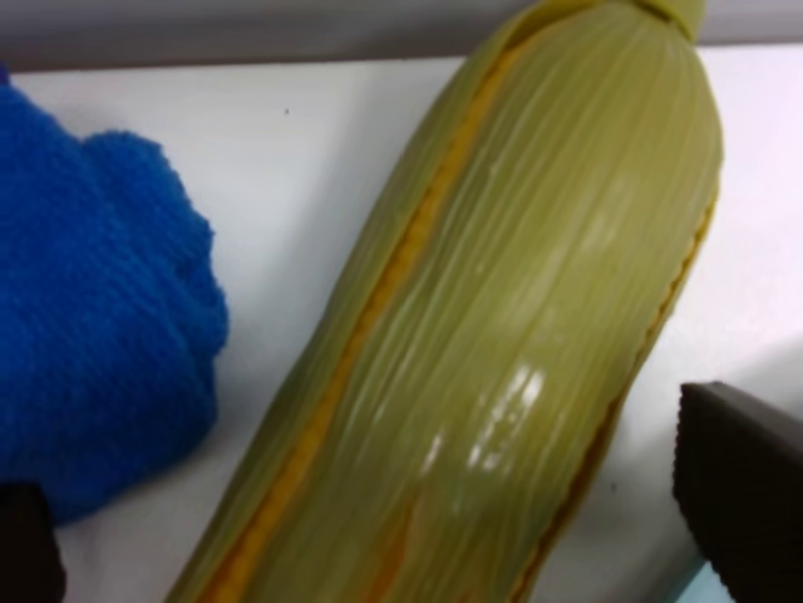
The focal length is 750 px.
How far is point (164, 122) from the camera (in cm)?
15.2
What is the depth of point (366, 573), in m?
0.09
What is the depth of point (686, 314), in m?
0.15
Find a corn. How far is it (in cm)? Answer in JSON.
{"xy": [502, 315], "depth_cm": 9.6}
